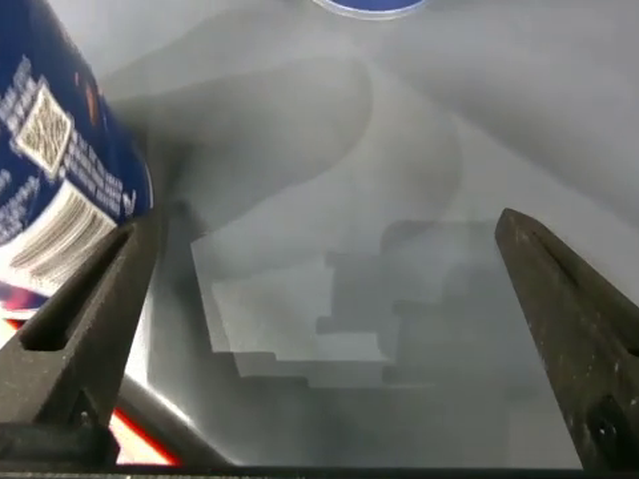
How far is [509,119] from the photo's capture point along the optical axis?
6.50 inches

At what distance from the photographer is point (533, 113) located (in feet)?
0.55

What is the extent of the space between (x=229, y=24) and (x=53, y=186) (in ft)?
0.37

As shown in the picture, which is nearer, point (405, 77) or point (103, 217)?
point (103, 217)

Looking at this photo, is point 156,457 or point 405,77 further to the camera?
point 405,77

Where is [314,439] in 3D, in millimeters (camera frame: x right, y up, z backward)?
(-2, -57, -125)

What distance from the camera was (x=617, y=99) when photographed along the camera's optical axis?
17.5 centimetres

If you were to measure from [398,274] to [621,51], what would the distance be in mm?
136

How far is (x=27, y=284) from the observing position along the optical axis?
0.10m

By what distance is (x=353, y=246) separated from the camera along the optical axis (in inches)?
5.53

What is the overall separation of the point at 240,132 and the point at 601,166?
0.425ft

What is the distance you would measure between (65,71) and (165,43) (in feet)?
0.30

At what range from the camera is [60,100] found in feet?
0.27

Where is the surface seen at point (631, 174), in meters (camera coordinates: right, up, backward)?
(0.111, 0.023, -0.164)

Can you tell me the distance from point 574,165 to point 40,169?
0.17 m

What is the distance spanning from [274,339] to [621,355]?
8.5 cm

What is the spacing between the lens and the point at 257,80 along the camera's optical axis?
0.16 metres

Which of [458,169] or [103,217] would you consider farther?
[458,169]

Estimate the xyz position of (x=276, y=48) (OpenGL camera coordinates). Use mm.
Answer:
(-17, 73, -167)

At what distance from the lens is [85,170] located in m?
0.10

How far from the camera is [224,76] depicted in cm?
16.1
